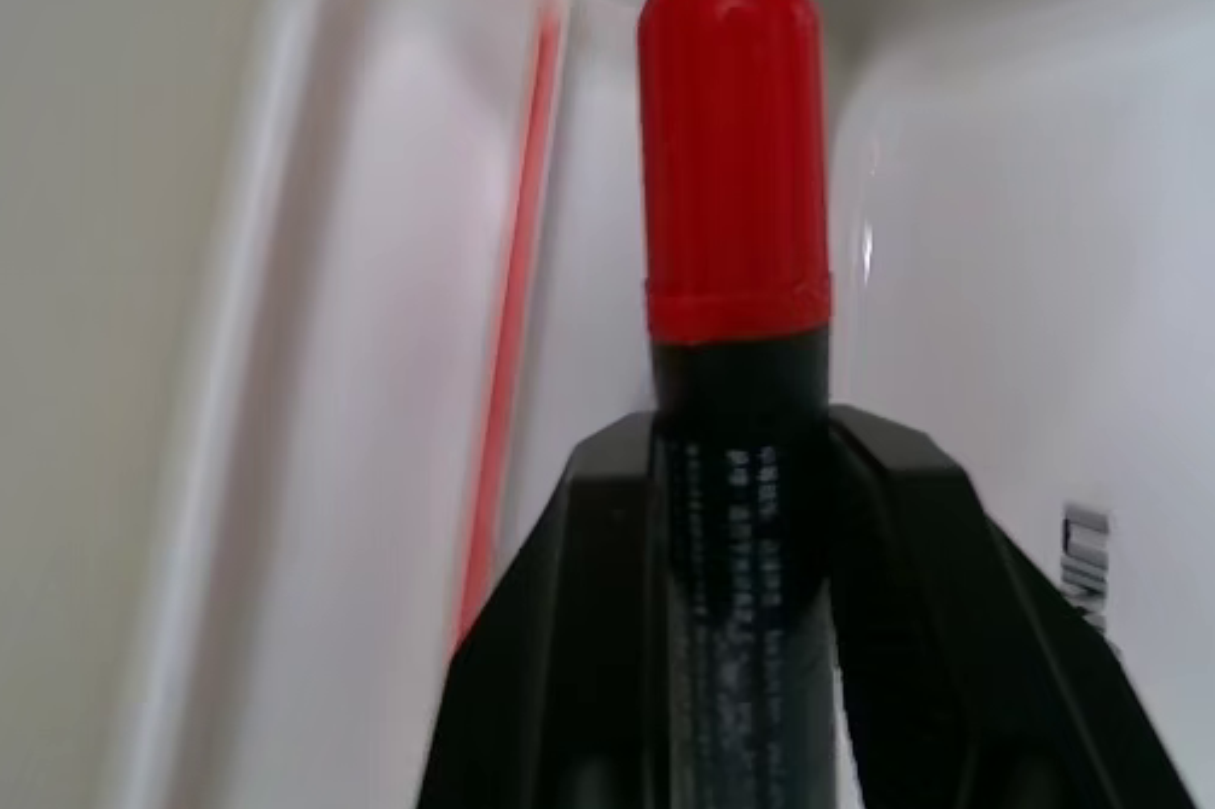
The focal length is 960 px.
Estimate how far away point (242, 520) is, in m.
0.13
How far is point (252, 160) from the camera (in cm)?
13.6
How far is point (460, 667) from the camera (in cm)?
6.6
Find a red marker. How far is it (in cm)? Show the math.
Location: (733, 184)
Edges: (655, 445), (824, 439)
Span in the image = √((824 − 655)² + (445 − 439)²) = 169 px
Actual span ≈ 1.6 cm
Distance = focal length × actual span ÷ span in the image = 960 × 1.6 ÷ 169 = 9.1 cm
